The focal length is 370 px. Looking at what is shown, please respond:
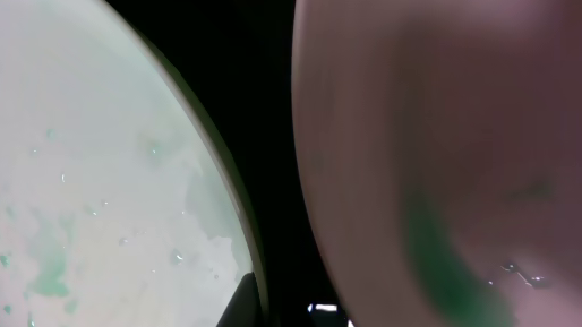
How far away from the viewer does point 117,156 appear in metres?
0.094

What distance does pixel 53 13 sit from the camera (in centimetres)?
8.5

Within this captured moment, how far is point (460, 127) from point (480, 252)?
0.027 m

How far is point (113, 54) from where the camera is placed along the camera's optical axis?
3.33 inches

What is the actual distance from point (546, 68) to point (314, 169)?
44 mm

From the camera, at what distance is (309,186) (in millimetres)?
78

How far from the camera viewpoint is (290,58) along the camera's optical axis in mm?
75

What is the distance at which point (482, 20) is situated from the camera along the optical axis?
66 millimetres

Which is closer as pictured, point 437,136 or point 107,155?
point 437,136

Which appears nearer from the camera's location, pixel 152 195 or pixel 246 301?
pixel 246 301

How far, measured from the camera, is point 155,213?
0.315 feet

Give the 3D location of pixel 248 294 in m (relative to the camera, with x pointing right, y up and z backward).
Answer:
(-0.009, -0.028, -0.077)

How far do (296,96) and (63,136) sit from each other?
0.067m

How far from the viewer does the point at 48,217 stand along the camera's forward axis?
108 millimetres

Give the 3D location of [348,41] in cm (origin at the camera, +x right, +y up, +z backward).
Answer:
(1.1, 2.3, -7.1)

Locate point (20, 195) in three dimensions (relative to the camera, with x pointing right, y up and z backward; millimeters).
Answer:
(-85, -10, -108)

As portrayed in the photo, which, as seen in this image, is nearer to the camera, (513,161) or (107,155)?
(513,161)

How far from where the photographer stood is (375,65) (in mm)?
71

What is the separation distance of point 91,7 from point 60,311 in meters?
0.102

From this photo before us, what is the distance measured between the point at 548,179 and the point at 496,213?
1.1 cm
